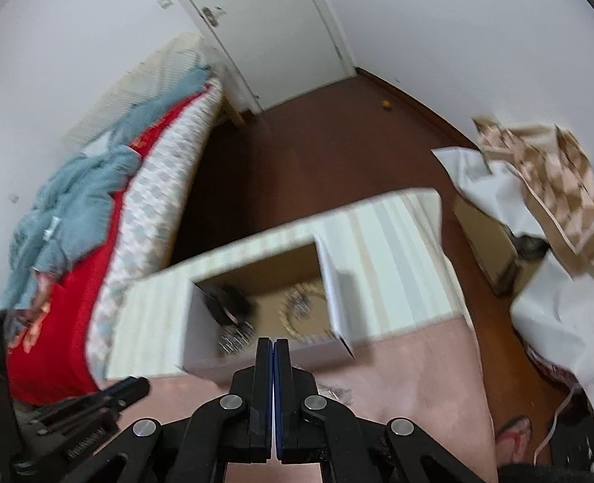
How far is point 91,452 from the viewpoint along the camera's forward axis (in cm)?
8.9

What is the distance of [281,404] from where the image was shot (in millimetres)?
75

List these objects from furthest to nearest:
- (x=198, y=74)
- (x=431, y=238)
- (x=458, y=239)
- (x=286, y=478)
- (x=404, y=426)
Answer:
(x=198, y=74)
(x=458, y=239)
(x=431, y=238)
(x=286, y=478)
(x=404, y=426)

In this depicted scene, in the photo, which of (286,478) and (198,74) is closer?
(286,478)

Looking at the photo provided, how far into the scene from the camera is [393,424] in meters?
0.062

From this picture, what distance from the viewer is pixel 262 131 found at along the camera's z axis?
1853 mm

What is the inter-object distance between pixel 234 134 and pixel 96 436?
2191 mm

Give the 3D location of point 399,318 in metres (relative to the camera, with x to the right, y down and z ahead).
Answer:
(0.113, 0.081, 0.279)

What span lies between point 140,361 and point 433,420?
42.6 centimetres

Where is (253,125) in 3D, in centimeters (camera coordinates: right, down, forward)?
(-31.1, -90.1, 199.8)

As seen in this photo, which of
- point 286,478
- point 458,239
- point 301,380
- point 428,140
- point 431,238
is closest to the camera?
point 301,380

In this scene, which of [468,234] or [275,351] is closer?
[275,351]

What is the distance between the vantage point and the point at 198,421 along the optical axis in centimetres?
6.0

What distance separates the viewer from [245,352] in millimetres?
320

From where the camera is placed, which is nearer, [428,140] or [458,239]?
[458,239]

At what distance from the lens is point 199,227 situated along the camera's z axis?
1368 mm

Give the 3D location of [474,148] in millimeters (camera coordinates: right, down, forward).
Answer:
(729, -399, 928)

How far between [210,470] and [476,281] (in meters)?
0.836

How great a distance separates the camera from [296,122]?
1.747 metres

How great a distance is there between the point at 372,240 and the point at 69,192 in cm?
111.4

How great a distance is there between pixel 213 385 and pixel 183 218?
4.402ft

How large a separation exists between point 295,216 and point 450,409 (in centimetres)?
98.9

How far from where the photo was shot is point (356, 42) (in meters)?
1.602
